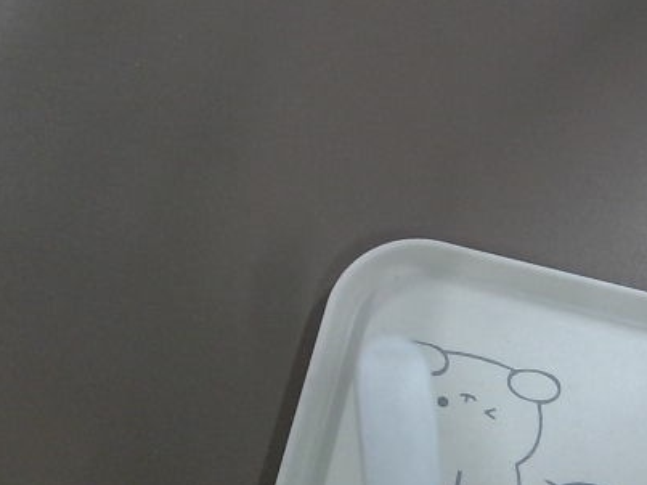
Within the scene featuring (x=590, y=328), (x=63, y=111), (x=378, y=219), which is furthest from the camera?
(x=63, y=111)

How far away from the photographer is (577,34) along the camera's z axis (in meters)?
0.334

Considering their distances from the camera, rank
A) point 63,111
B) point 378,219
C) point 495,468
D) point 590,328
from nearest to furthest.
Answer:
1. point 495,468
2. point 590,328
3. point 378,219
4. point 63,111

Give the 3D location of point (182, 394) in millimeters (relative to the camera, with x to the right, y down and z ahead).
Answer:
(-49, 53, 262)

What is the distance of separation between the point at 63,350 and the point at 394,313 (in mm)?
118

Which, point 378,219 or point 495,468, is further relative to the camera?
point 378,219

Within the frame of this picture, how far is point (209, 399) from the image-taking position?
0.261 m

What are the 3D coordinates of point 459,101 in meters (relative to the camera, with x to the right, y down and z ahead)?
(0.058, -0.060, 0.317)

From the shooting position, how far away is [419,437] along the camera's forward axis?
169 mm

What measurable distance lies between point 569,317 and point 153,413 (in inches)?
6.06

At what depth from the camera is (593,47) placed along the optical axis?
33.1 centimetres

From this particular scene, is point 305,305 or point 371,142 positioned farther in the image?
point 371,142

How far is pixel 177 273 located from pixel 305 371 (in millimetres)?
61

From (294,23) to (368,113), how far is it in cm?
5.6

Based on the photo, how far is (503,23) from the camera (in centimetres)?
33.6

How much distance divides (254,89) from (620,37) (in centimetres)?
16.6

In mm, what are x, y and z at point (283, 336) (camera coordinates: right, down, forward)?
(-14, 34, 271)

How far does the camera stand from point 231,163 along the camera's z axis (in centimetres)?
30.3

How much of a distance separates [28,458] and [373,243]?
0.465 feet

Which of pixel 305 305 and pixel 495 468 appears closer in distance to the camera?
pixel 495 468

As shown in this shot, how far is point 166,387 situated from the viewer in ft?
0.862

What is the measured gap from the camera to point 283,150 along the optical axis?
0.306 meters

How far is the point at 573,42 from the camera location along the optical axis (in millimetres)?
332
